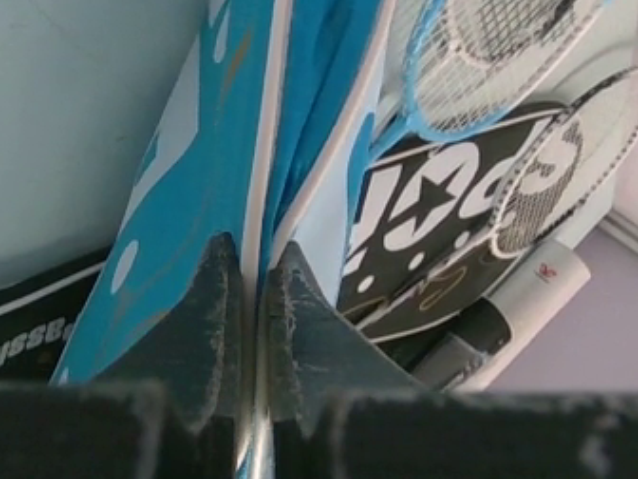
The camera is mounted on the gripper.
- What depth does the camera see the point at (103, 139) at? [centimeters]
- 32.6 centimeters.
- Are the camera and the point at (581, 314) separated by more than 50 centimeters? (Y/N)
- Y.
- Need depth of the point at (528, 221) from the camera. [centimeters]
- 75.1 centimeters.
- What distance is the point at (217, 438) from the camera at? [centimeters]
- 4.6 centimeters.
